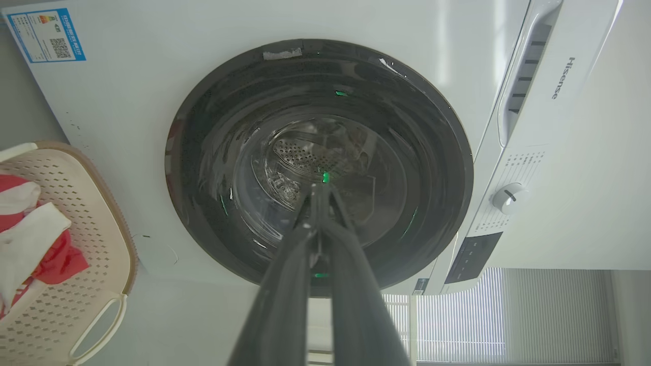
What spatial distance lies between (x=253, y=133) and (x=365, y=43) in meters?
0.207

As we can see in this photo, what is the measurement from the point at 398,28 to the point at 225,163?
324mm

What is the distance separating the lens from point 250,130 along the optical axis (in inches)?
15.12

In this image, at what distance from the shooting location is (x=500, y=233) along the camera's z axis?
1.758 ft

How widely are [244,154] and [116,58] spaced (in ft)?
0.761

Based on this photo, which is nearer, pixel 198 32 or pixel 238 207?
pixel 198 32

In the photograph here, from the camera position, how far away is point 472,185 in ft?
1.345

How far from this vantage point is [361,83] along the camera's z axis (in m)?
0.325

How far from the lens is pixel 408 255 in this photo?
481mm

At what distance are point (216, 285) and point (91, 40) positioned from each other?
553 millimetres

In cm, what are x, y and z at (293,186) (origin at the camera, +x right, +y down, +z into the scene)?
(-6.5, 2.4, 51.8)

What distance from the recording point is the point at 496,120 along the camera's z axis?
0.384 meters

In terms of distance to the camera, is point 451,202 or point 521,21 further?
point 451,202

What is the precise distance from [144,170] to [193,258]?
0.235 metres

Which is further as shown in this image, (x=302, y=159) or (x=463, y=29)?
(x=302, y=159)

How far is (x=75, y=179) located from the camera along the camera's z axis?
14.49 inches

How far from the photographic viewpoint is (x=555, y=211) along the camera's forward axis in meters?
0.548

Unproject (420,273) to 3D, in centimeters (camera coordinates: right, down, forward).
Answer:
(22.7, 23.2, 58.6)

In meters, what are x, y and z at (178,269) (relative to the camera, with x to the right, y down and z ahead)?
(-0.355, 0.230, 0.599)

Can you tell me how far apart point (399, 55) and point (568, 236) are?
25.19 inches

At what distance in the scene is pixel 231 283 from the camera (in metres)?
0.605
